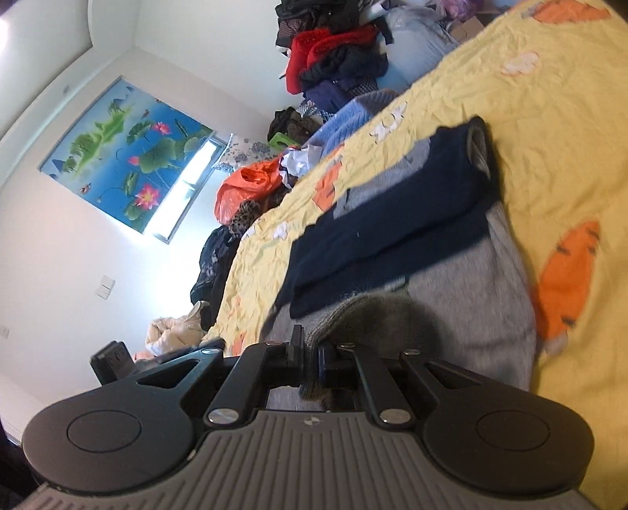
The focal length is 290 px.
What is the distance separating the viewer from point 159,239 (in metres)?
2.213

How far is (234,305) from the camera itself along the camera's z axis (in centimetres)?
80.8

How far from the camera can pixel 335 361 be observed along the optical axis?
9.2cm

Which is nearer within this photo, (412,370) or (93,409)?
(93,409)

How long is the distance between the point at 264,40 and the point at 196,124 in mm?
1052

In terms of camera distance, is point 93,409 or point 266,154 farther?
point 266,154

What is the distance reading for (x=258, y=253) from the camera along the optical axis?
771 mm

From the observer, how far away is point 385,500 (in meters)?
0.034

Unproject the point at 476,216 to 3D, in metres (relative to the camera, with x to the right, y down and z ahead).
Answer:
(0.141, -0.039, 0.219)

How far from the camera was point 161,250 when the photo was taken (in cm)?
221.2

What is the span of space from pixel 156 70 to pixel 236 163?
5.391 feet

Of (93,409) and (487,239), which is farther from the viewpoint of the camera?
(487,239)

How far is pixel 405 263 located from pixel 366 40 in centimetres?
165.5

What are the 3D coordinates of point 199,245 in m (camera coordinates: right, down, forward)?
(-0.955, -0.146, 2.379)

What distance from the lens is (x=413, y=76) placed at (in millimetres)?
1338

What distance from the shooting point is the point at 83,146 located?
1905mm

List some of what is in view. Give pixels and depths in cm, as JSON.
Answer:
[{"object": "orange bag", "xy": [247, 184], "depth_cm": 111.7}]

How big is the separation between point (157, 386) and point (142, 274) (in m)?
2.428
